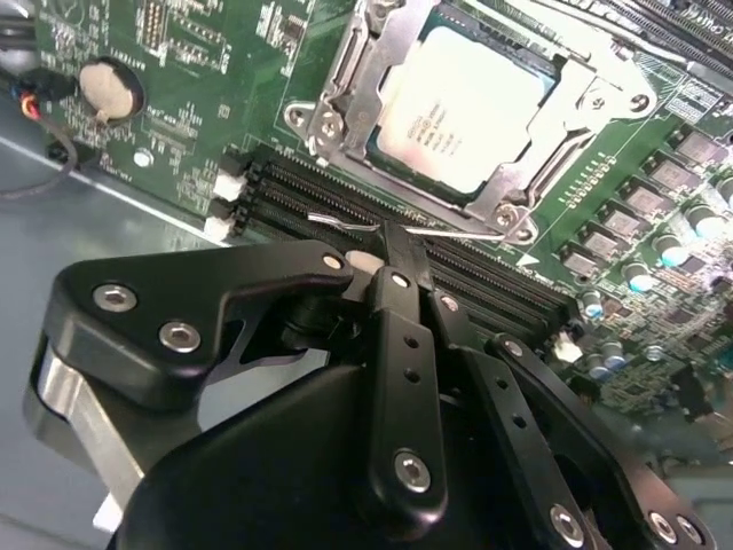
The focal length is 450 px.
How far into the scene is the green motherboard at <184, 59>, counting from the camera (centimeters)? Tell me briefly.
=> The camera sees the green motherboard at <184, 59> at a depth of 15.7 centimeters.
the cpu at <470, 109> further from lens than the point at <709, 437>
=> No.
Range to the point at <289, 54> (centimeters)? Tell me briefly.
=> The camera sees the point at <289, 54> at a depth of 14.9 centimeters.
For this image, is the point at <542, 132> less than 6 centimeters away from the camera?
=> No.
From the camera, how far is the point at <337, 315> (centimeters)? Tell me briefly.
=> The point at <337, 315> has a depth from the camera of 11.2 centimeters.
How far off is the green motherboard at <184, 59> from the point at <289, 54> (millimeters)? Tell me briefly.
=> The distance separating the point at <289, 54> and the green motherboard at <184, 59> is roughly 38 millimeters.
